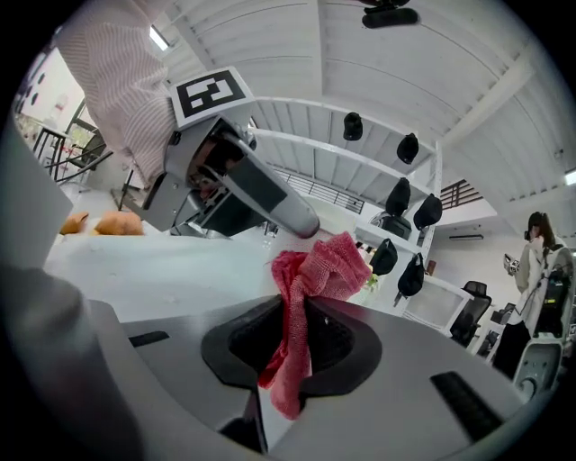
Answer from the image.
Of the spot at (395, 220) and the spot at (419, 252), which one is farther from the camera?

The spot at (395, 220).

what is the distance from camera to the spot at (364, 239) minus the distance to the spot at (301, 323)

40.5 inches.

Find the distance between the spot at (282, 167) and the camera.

58.9 inches.

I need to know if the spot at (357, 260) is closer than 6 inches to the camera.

Yes.

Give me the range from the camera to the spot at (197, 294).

6.7 inches.

